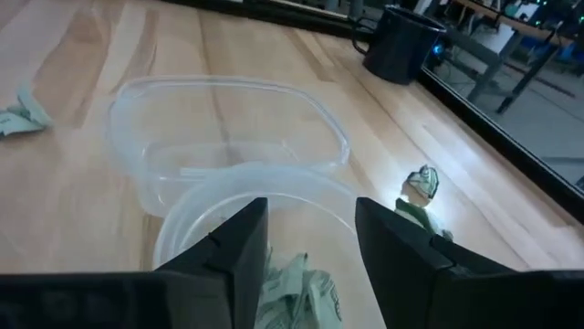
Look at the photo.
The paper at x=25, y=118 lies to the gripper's left.
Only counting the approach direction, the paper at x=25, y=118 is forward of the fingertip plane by 4 inches.
